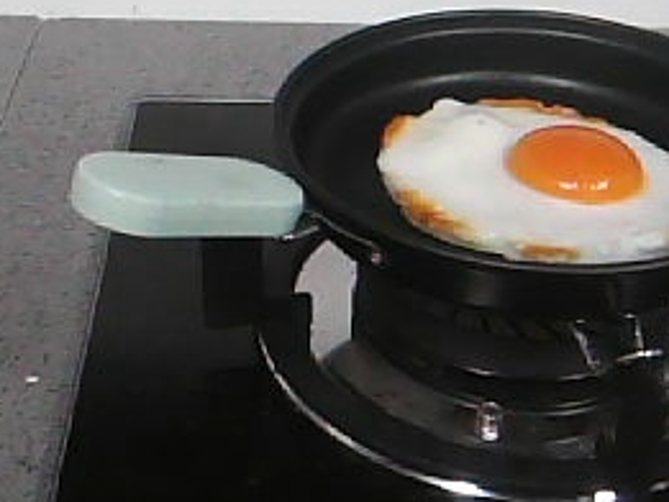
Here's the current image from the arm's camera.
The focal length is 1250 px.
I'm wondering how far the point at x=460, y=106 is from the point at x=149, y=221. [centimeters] That's roughly 19.2 cm.
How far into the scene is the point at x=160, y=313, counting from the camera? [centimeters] It's roughly 45.3 cm from the lens.
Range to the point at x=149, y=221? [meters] I'd say 0.262 m.
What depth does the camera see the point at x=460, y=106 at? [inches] Somewhere near 16.9 in.
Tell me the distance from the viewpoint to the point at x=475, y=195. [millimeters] I'd say 386 mm.
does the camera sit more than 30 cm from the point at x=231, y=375 yes
